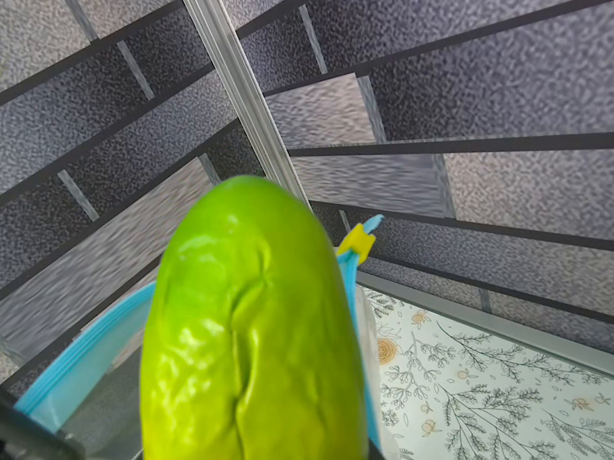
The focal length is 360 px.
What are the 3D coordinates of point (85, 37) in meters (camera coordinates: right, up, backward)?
(-0.272, 0.221, -0.415)

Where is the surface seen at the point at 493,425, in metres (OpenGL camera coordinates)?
(0.175, -0.176, -0.369)

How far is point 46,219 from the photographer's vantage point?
410mm

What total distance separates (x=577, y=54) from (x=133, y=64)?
45.9 cm

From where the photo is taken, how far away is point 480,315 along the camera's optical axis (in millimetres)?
483

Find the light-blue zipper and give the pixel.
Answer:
[78,364]

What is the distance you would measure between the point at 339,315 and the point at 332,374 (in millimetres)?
11

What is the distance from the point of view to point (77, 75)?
413 millimetres

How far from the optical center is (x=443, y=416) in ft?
1.278

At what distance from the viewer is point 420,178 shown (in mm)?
451

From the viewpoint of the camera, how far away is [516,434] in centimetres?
35.6

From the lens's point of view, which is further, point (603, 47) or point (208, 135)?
point (208, 135)

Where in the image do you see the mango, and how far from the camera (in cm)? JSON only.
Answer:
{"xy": [252, 369], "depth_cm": 6.5}

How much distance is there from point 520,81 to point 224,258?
1.108 feet

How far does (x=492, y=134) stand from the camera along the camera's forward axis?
0.368 m

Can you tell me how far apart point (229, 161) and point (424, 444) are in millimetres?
438

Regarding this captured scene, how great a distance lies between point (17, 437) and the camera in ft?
0.216

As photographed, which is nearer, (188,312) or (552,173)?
(188,312)

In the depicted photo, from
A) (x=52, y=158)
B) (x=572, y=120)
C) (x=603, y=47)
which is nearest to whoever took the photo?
(x=603, y=47)
